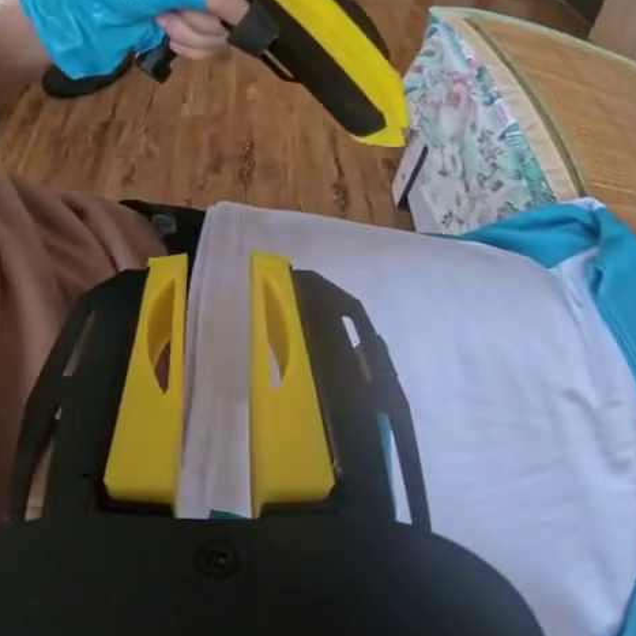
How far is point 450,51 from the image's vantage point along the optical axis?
679mm

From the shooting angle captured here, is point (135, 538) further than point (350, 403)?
No

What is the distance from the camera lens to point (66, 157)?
1102mm

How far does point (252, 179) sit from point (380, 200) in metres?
0.426

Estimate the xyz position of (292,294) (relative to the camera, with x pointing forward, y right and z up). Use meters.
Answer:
(0.102, -0.007, 0.006)

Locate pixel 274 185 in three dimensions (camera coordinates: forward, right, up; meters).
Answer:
(1.174, -0.131, 0.424)

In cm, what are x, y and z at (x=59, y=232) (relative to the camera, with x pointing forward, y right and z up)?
(19.5, -16.0, 5.1)

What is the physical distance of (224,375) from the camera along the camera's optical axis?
23.1 cm

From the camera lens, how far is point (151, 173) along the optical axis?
1.127 meters

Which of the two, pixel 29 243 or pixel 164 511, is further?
pixel 29 243

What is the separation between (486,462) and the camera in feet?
1.036

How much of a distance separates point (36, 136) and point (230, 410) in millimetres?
1583

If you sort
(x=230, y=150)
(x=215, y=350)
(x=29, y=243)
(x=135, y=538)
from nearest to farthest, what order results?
(x=135, y=538) < (x=29, y=243) < (x=215, y=350) < (x=230, y=150)

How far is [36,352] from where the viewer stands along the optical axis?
144 mm

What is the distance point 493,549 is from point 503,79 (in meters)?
0.689

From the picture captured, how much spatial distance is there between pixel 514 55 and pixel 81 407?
88.3cm

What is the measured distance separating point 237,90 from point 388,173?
0.690 meters

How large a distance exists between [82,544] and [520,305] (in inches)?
15.73

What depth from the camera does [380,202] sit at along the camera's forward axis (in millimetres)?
1209

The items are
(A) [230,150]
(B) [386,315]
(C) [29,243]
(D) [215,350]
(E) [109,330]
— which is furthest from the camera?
(A) [230,150]

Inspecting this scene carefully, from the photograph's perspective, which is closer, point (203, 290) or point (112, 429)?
point (112, 429)

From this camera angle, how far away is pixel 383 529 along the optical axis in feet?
0.186

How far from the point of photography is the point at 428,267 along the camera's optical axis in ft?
1.075
